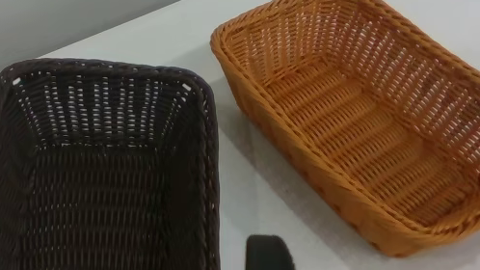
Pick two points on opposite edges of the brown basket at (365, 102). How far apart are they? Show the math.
Actual size ≈ 19.1 cm
Opposite edges: (300, 172), (438, 45)
Size in the image = √((438 - 300)² + (172 - 45)²) = 188 px
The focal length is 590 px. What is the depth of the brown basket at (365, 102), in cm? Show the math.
Depth = focal length × actual size / size in the image = 590 × 19.1 / 188 = 59.9 cm
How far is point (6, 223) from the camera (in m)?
0.519
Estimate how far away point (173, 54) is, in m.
0.721
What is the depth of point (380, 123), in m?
0.646
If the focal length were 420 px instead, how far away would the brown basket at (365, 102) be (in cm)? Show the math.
Depth = focal length × actual size / size in the image = 420 × 19.1 / 188 = 42.7 cm
